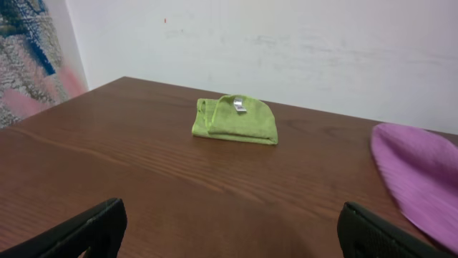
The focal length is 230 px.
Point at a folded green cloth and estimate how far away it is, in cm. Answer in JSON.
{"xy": [236, 120], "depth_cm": 47.0}
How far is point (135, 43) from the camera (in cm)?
72.0
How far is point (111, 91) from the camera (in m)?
0.636
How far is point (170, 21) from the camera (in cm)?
65.4
